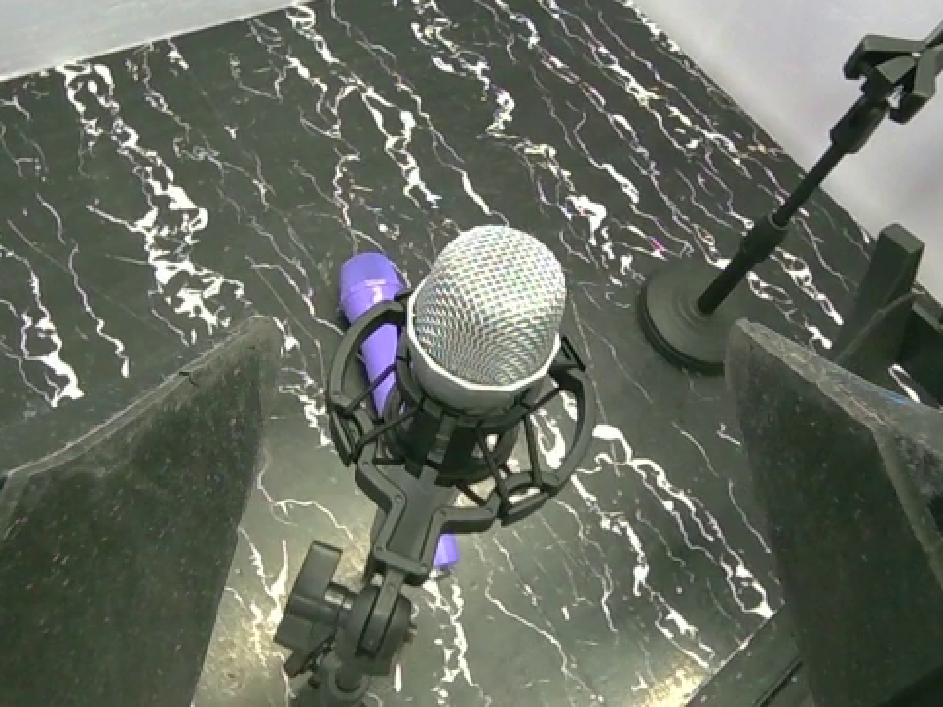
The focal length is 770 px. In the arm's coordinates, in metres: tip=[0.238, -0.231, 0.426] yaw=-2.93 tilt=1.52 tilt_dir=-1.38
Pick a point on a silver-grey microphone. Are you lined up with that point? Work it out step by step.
Silver-grey microphone: pixel (484, 316)
Where the gripper would land if it went straight down: (416, 512)
Error right in the image ≈ 0.008 m
Error up in the image ≈ 0.039 m
Image right, in the arm's axes = (cos(yaw), sin(yaw)) = (cos(-2.93), sin(-2.93)) = (-0.978, -0.210)
Image up, in the arm's axes = (-sin(yaw), cos(yaw)) = (0.210, -0.978)
Move = error right × image right + error up × image up = 0.008 × (-0.978, -0.210) + 0.039 × (0.210, -0.978) = (0.000, -0.040) m
Target = tip + move = (0.238, -0.231) + (0.000, -0.040) = (0.238, -0.271) m
Length of the move = √(0.000² + (-0.040)²) = 0.040 m
Lined up (within 0.02 m)? 0.040 ≥ 0.02, so no
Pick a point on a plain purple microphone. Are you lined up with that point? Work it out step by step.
Plain purple microphone: pixel (373, 279)
Where the gripper would land if it went straight down: (416, 512)
Error right in the image ≈ -0.012 m
Error up in the image ≈ 0.249 m
Image right, in the arm's axes = (cos(yaw), sin(yaw)) = (cos(-2.93), sin(-2.93)) = (-0.978, -0.210)
Image up, in the arm's axes = (-sin(yaw), cos(yaw)) = (0.210, -0.978)
Move = error right × image right + error up × image up = -0.012 × (-0.978, -0.210) + 0.249 × (0.210, -0.978) = (0.064, -0.241) m
Target = tip + move = (0.238, -0.231) + (0.064, -0.241) = (0.302, -0.472) m
Length of the move = √(0.064² + (-0.241)²) = 0.249 m
Lined up (within 0.02 m)? 0.249 ≥ 0.02, so no
